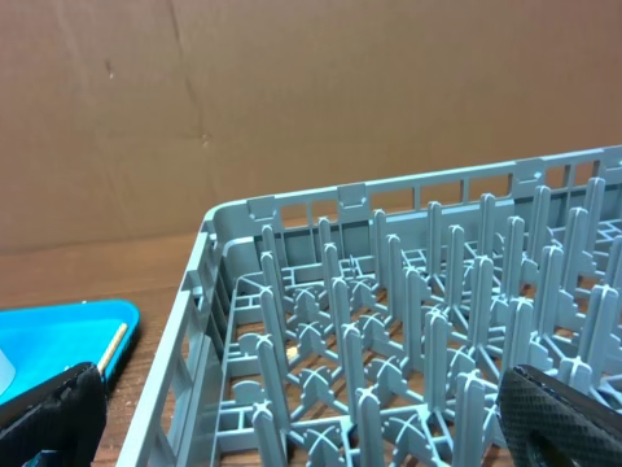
What's the camera depth reading for the point at (0, 275)? Round it.

58 centimeters

I want to know how far the point at (117, 195) is from the camera. Round it.

61 centimeters

Which is the more faraway one, the point at (432, 414) or the point at (417, 345)?

The point at (417, 345)

Could you estimate how far the point at (464, 335) is from the camera? Round it.

36 centimeters

Now find how far the point at (0, 275) is from the point at (220, 309). Round it.

41 centimeters

Between the point at (504, 218) and the point at (432, 414), what's the distance? Round it.

26 centimeters

Checking: how far is the point at (220, 309) from my camera right now? Round it.

38 centimeters

